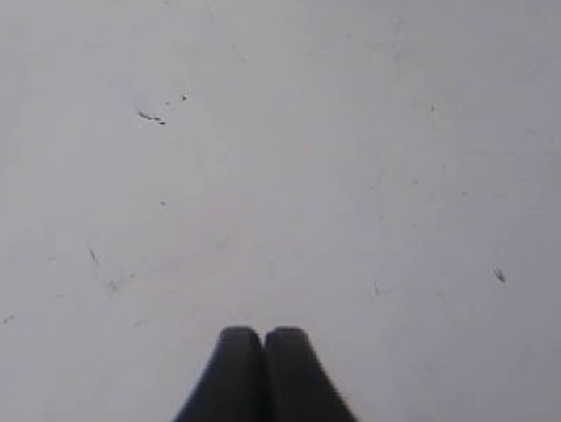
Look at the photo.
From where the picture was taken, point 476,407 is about 227 mm away.
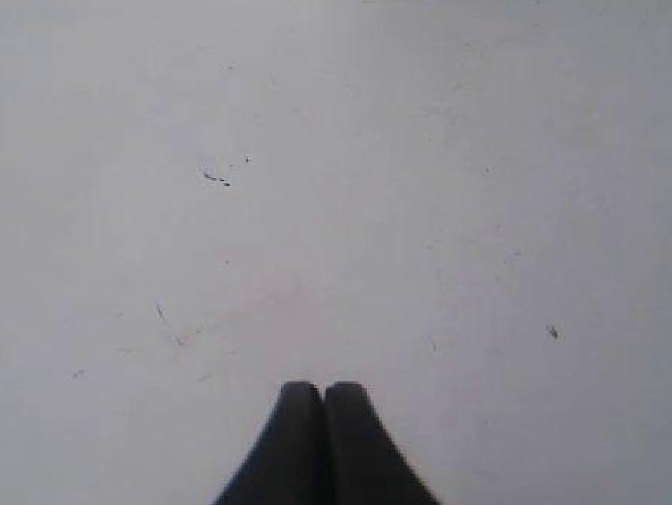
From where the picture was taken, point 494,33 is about 370 mm away.
